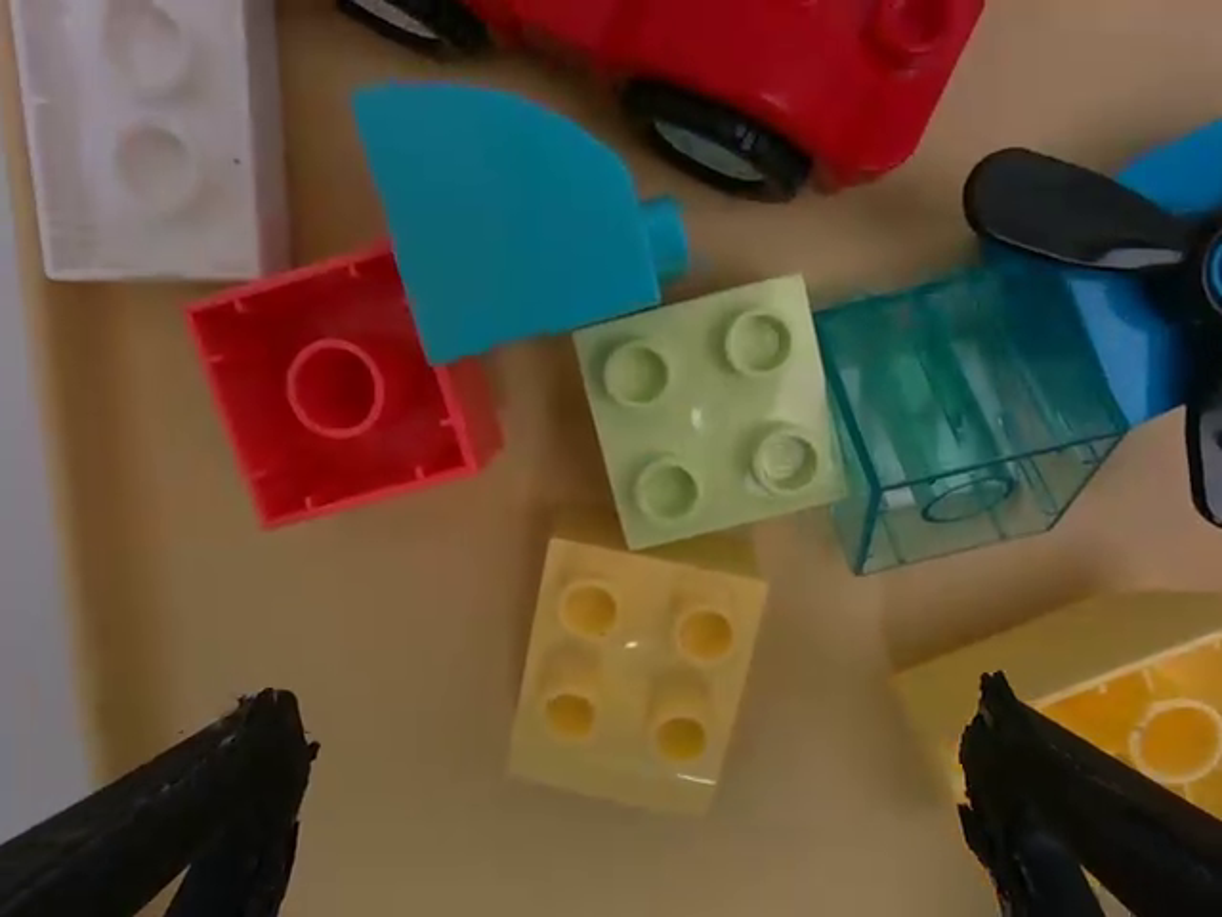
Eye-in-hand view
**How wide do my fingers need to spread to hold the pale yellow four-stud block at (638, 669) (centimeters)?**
About 3.2cm.

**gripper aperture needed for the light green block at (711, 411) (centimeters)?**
About 3.2cm.

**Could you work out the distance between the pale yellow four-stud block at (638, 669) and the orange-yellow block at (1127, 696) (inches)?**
About 2.7in.

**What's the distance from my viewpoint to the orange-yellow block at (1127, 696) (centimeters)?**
About 10.5cm.

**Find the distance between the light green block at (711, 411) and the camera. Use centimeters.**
About 10.2cm.

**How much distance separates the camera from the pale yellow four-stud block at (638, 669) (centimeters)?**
About 11.0cm.

